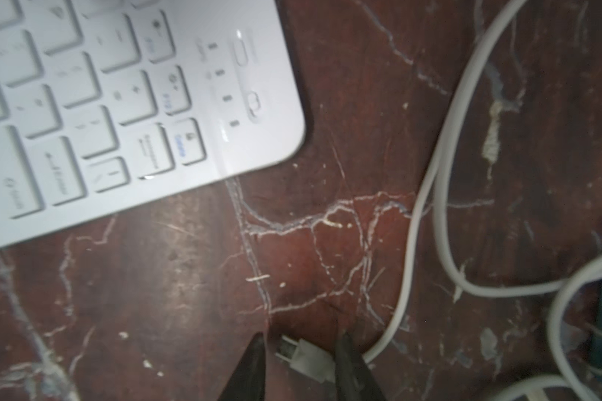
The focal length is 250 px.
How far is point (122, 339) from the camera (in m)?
0.103
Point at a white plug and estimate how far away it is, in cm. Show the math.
Pixel: (306, 359)
Edges: (300, 373), (314, 344)
Span in pixels = sqrt((314 - 300)^2 + (373 - 344)^2) = 32 px
Actual span: about 1.2 cm
Distance from the camera = focal length * actual span / span in pixels = 250 * 1.2 / 32 = 9.4 cm
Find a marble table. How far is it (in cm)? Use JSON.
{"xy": [142, 311], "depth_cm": 10.1}
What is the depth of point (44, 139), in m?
0.089
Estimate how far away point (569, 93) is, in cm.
8.8
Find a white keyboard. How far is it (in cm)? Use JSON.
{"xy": [64, 99], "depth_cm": 8.7}
